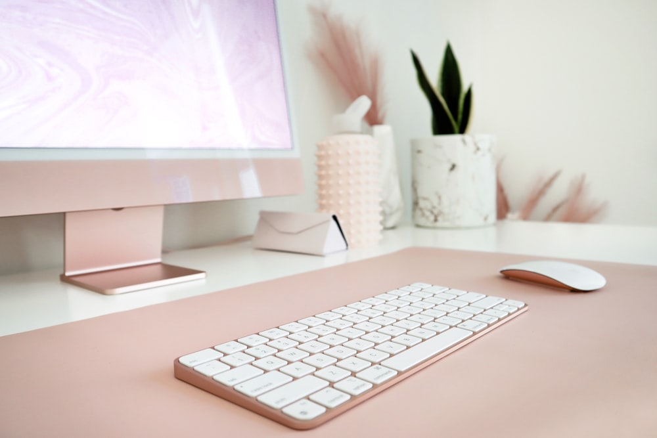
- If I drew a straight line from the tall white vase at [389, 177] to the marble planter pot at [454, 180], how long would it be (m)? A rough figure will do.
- 0.10 m.
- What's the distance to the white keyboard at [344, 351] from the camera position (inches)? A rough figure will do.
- 22 in.
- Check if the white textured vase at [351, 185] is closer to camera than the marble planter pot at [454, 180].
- Yes.
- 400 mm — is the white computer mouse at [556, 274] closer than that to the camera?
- No.
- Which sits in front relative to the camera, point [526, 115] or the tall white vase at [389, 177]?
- The tall white vase at [389, 177].
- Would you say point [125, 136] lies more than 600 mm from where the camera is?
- Yes.
